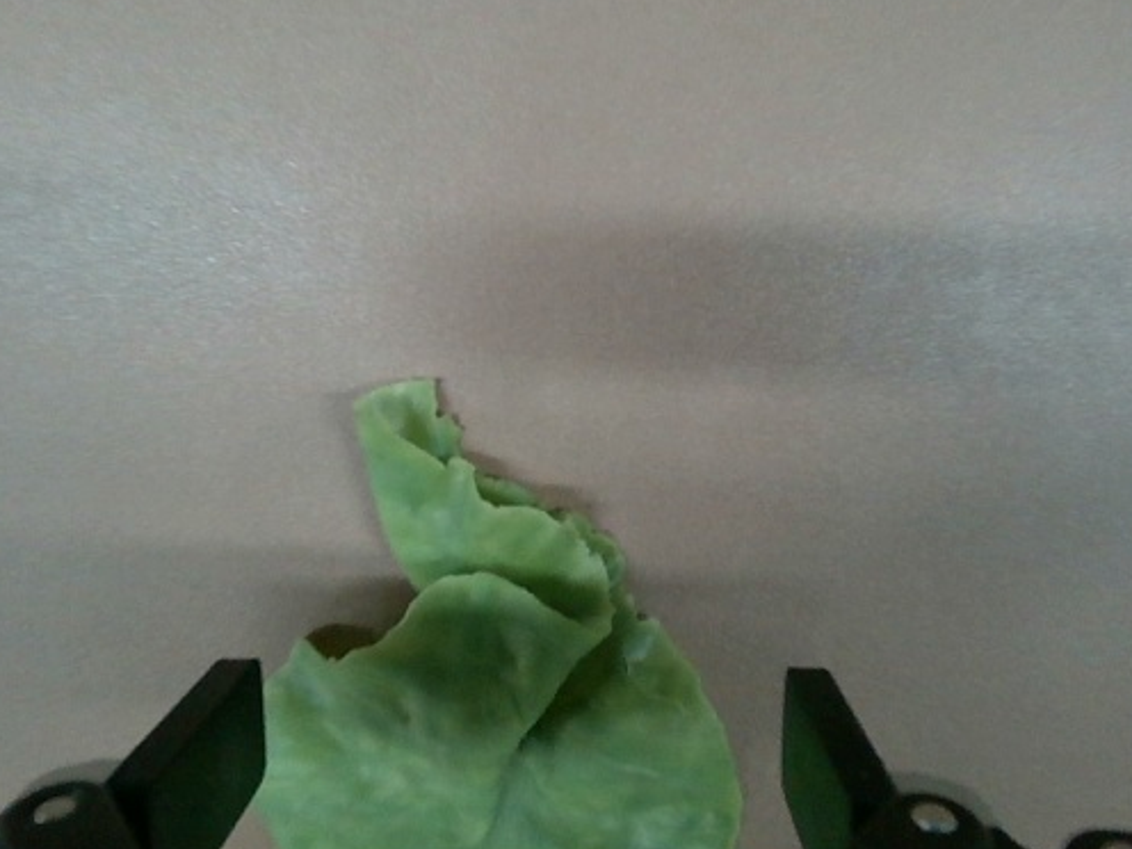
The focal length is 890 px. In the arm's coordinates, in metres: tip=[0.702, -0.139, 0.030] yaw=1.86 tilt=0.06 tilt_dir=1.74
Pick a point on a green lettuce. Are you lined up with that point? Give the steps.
Green lettuce: at (519, 754)
Going straight down, the gripper lands at: (524, 682)
Offset right in the image ≈ -0.002 m
Offset up in the image ≈ -0.021 m
Image right, in the arm's axes = (cos(yaw), sin(yaw)) = (cos(1.86), sin(1.86)) = (-0.285, 0.958)
Image up, in the arm's axes = (-sin(yaw), cos(yaw)) = (-0.958, -0.285)
Move = offset right * image right + offset up * image up = -0.002 * (-0.285, 0.958) + (-0.021) * (-0.958, -0.285) = (0.021, 0.004) m
Goal = tip + move = (0.702, -0.139) + (0.021, 0.004) = (0.723, -0.135) m
Length of the move = sqrt(0.021^2 + 0.004^2) = 0.021 m
Lined up (within 0.02 m)? 0.021 >= 0.02, so no
